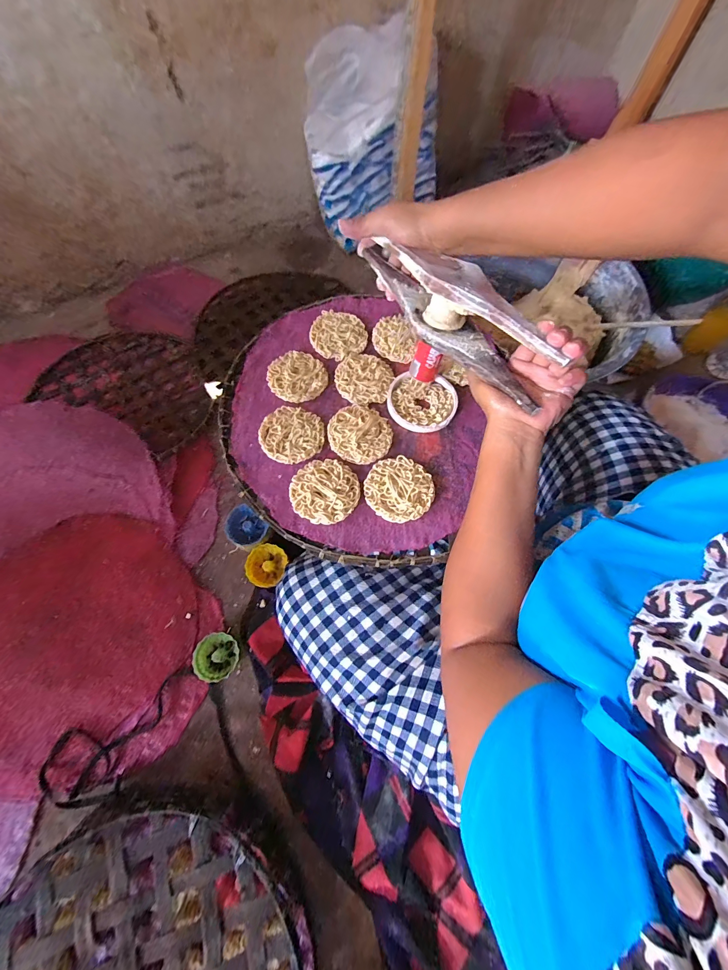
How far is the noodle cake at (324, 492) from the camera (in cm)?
38.5
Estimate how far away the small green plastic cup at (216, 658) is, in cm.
50.5
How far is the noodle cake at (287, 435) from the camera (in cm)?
41.2
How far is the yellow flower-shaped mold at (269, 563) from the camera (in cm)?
53.2
